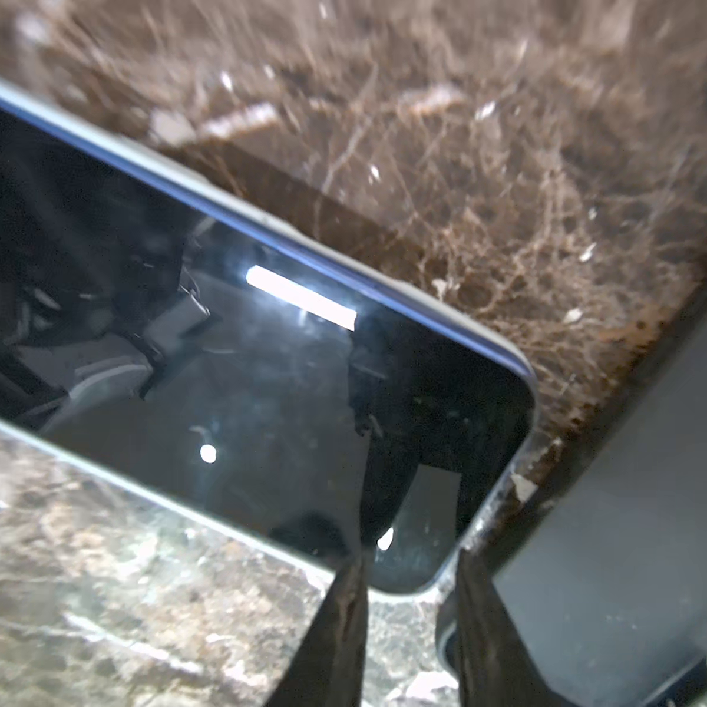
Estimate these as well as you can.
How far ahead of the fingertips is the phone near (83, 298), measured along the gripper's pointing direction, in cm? 2.4 centimeters
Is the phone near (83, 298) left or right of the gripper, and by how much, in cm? 7.3 centimeters to the left
